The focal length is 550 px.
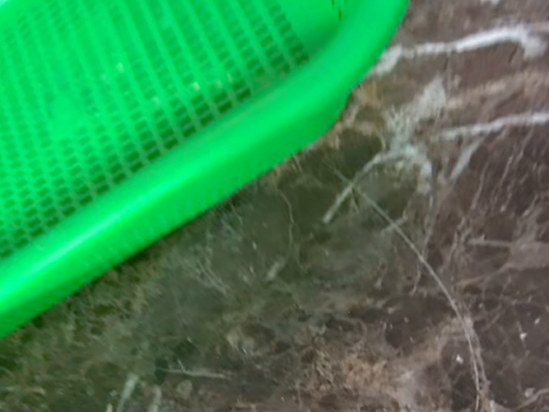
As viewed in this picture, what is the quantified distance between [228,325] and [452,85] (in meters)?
0.16

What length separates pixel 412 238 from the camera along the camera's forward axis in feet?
0.88

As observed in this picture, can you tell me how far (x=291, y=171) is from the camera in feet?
0.97

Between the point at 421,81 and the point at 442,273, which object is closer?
the point at 442,273

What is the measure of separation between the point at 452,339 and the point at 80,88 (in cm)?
25.2

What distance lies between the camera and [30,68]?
358 millimetres

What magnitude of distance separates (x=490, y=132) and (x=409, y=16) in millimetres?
73

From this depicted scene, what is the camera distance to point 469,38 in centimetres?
29.1

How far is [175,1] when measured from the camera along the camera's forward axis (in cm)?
34.1

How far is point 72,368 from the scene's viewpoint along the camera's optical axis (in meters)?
0.30

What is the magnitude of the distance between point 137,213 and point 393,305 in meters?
0.13

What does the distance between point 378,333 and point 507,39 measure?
0.15m

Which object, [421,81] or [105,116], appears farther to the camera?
[105,116]

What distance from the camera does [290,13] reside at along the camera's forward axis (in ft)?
1.04

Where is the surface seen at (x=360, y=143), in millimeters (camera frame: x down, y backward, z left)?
(-28, -289, -43)

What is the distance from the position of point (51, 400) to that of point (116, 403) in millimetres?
41

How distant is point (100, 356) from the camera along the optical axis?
294 millimetres

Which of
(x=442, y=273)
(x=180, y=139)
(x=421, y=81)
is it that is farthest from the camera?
(x=180, y=139)

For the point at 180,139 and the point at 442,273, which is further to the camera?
the point at 180,139

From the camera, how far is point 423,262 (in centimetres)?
26.4

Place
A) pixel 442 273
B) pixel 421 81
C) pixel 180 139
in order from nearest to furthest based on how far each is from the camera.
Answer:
1. pixel 442 273
2. pixel 421 81
3. pixel 180 139

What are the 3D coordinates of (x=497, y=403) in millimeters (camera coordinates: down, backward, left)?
(81, -238, -96)

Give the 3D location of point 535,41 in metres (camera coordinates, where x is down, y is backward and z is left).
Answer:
(-0.071, -0.282, -0.123)
